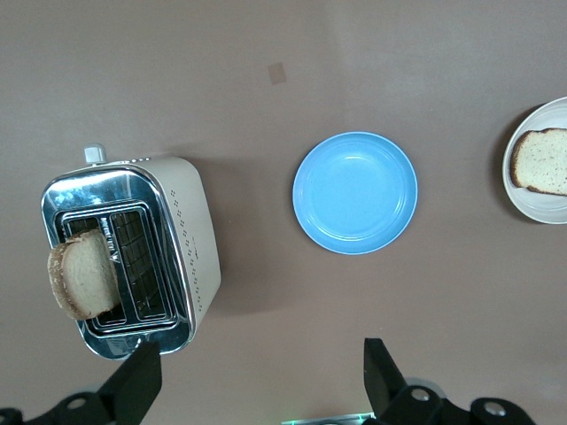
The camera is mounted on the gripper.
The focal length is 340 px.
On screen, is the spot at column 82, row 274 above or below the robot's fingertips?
The spot at column 82, row 274 appears above the robot's fingertips in the camera image.

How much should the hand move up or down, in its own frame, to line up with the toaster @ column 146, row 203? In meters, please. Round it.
You'd move 0.06 meters up.

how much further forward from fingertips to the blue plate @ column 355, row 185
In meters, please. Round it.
That'd be 0.40 meters.

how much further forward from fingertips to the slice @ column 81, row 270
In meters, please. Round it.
That'd be 0.22 meters.

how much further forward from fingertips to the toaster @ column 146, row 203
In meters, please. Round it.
That'd be 0.24 meters.

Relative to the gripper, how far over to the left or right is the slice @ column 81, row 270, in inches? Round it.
9 inches left, approximately.

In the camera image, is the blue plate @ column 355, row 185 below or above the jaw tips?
In the camera image, the blue plate @ column 355, row 185 is above the jaw tips.

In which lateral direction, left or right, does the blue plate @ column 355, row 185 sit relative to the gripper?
Right, no doubt.

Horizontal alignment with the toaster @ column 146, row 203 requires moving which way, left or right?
Hmm, left.

